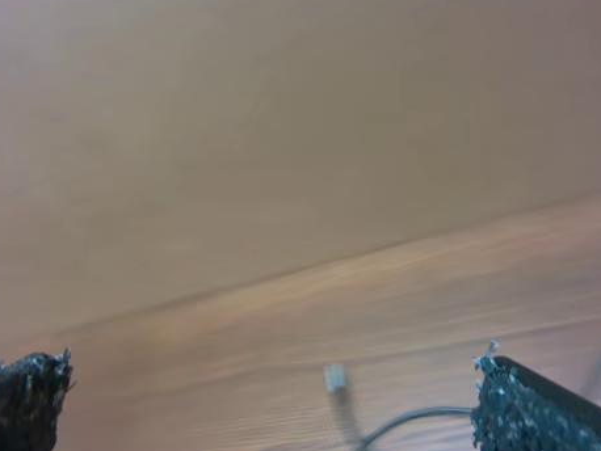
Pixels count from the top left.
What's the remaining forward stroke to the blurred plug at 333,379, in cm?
Approx. 30.2 centimetres.
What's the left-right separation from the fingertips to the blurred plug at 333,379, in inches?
Right 2.5 inches.
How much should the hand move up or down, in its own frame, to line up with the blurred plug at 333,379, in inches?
Down 11.9 inches.
